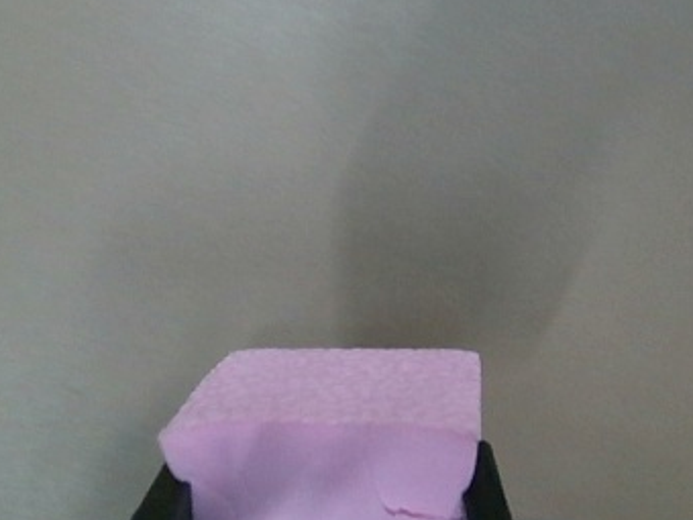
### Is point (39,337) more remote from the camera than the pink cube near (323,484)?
yes

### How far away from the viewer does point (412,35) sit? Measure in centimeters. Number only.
24.9

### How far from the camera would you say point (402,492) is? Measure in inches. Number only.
5.6

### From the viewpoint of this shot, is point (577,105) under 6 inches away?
no

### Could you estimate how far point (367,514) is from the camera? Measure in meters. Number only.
0.143

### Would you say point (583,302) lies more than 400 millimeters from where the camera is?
no

